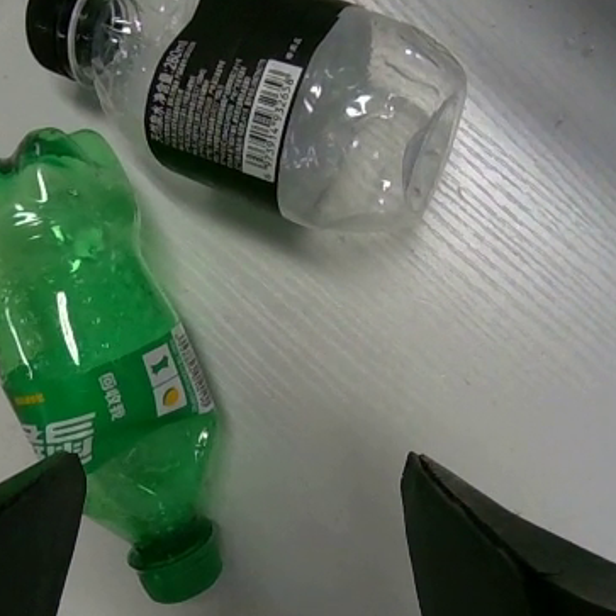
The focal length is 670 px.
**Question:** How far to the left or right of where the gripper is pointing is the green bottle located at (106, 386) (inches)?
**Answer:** Estimate: 1.7 inches to the left.

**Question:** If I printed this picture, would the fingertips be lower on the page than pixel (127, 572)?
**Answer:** No.

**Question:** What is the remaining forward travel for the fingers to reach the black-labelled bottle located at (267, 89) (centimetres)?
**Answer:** 8.8 centimetres or so.

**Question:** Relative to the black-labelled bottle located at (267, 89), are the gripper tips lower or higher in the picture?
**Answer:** In the picture, the gripper tips appear lower than the black-labelled bottle located at (267, 89).

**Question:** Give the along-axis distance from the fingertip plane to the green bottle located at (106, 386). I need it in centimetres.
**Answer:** 4.4 centimetres from the fingertips.

